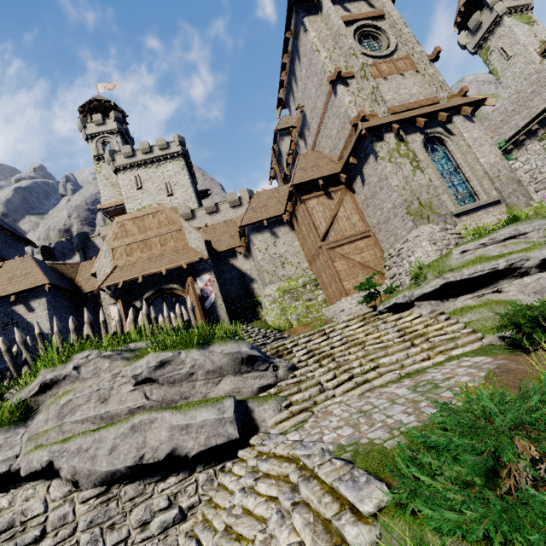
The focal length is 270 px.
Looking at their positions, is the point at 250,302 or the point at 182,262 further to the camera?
the point at 250,302

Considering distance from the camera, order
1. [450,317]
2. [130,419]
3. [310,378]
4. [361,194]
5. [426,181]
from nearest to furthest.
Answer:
[130,419] → [310,378] → [450,317] → [426,181] → [361,194]

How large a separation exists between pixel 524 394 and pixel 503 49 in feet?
190

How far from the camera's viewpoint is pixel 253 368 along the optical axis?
330 inches

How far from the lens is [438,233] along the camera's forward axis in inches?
434

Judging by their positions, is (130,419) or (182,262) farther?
(182,262)

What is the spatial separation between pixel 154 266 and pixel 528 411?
1606cm

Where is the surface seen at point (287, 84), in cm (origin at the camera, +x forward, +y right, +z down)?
(1911, 105, -1323)

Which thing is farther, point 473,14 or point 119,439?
point 473,14

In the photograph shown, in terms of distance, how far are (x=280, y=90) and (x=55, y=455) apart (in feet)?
73.5

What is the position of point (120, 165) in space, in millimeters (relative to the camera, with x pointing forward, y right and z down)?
(40094, -22365, -15850)

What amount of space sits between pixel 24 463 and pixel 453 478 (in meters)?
8.46

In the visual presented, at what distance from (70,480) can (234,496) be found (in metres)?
3.83

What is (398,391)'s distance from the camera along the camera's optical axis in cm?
657

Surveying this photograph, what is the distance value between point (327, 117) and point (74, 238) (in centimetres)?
3047

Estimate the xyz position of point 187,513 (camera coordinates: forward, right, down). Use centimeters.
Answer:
(649, -204, 571)

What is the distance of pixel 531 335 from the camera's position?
6676 mm

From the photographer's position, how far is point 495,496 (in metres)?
2.35

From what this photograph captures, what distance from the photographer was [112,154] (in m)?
40.2

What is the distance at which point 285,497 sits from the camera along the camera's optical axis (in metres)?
4.46

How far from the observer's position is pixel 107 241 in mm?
16422

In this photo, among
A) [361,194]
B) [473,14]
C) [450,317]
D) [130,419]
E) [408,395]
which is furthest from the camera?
[473,14]

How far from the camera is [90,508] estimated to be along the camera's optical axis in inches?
238
